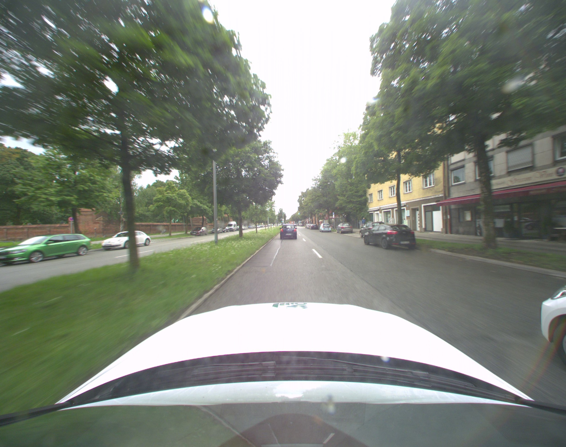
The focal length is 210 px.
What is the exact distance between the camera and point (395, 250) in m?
11.3

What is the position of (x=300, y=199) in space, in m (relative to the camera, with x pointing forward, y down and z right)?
(71.98, -7.61, 4.48)

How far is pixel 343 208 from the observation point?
131 ft

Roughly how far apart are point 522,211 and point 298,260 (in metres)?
14.7

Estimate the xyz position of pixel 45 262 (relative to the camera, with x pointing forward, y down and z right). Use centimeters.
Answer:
(1092, 205, -1242)

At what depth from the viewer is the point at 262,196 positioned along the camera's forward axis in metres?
15.9

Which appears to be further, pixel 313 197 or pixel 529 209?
pixel 313 197

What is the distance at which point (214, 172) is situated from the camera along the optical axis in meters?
12.1

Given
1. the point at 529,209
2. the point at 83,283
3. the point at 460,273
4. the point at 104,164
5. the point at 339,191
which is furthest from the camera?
the point at 339,191

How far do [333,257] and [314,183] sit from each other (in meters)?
36.2

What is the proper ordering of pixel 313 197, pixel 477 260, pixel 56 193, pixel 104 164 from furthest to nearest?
pixel 313 197, pixel 56 193, pixel 477 260, pixel 104 164

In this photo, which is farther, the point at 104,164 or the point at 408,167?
the point at 408,167

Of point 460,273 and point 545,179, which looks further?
point 545,179

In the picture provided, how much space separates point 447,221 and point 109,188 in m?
28.7

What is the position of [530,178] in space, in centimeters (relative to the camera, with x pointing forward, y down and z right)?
(1231, -250, 1418)

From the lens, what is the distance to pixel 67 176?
1609 cm

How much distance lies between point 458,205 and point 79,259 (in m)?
26.2

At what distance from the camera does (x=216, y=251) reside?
898cm

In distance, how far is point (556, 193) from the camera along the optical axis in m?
11.2

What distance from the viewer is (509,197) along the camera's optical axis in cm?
1360

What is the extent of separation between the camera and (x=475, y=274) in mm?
6033

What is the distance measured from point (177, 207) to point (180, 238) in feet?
19.4

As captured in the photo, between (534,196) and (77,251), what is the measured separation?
28024mm
